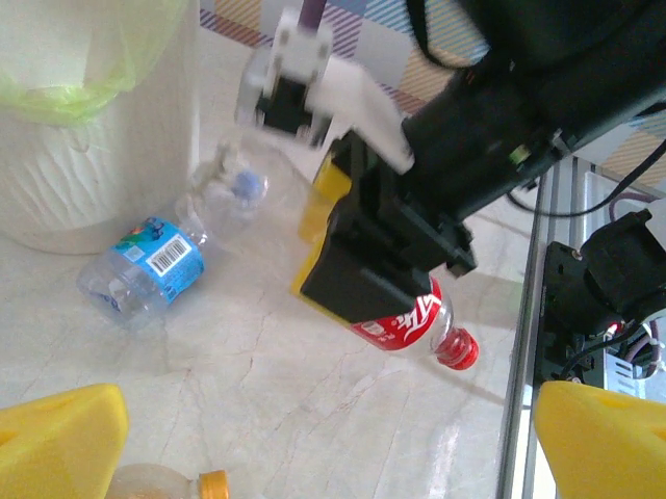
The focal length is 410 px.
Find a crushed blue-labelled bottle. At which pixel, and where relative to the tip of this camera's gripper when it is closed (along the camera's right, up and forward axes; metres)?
(146,265), offset (-0.148, 0.023, 0.239)

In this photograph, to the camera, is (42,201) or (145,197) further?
(145,197)

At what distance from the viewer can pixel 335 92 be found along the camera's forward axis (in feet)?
0.536

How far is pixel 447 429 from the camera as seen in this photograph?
1.215 ft

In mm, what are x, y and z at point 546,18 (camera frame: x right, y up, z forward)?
(67, 71, 122)

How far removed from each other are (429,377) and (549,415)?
0.322m

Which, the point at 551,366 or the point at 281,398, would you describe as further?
the point at 551,366

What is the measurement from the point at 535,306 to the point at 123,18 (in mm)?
473

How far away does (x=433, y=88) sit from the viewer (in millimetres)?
667

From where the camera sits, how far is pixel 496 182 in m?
0.177

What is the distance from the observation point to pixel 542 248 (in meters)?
0.524

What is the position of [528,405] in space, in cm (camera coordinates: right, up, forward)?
(19.8, -15.3, 39.8)

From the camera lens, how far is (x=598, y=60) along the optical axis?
142 millimetres

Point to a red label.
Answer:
(408, 318)

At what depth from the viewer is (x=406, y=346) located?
0.251 metres

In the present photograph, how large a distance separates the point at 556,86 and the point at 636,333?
44.5 centimetres

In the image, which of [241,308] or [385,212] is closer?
[385,212]

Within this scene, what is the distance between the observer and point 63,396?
82 millimetres

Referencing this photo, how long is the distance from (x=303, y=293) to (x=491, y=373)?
28.9cm
